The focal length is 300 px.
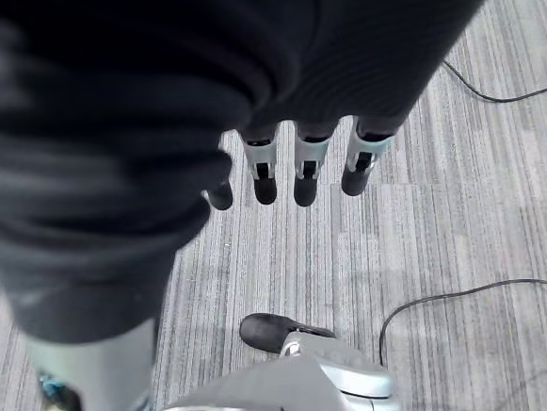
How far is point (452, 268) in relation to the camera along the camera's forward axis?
630mm

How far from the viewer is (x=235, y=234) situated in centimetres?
65.6

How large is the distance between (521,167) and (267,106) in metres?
0.831

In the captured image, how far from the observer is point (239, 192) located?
27.13 inches

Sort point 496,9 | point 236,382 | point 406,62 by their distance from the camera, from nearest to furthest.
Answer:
point 406,62, point 236,382, point 496,9

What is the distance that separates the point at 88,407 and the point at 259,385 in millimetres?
155

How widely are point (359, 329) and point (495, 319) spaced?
0.274m

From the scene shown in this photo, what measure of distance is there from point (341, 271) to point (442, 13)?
0.598 metres

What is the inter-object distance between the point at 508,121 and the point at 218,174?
0.894 m

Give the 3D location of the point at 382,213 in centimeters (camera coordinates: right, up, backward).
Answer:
(24.3, -1.9, -67.1)

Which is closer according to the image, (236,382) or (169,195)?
(169,195)

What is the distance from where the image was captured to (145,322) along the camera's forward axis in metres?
0.070

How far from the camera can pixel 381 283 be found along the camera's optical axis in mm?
620

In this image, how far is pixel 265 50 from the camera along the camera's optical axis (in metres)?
0.064

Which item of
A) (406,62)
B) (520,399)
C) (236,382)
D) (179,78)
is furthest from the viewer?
(520,399)

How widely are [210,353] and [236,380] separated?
42.9cm

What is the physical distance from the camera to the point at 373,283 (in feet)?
2.033

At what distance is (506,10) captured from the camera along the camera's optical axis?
85.0 cm

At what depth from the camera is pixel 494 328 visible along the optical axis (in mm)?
593

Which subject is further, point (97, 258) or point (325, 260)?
point (325, 260)

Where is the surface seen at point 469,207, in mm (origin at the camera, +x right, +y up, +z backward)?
(431, -7, -674)

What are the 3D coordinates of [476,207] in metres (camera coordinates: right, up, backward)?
(0.447, -0.007, -0.674)

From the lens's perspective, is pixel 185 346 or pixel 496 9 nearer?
pixel 185 346
